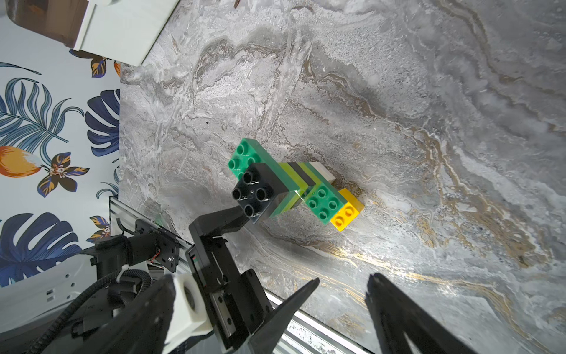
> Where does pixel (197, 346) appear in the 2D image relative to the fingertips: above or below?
Below
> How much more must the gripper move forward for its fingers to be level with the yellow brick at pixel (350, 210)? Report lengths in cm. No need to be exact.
~11 cm
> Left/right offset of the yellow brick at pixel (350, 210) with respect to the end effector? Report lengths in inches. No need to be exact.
Right 3 in
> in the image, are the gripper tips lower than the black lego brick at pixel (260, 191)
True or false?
True
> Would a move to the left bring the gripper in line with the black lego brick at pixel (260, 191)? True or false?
True
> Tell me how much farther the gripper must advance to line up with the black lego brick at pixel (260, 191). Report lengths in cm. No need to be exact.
~6 cm
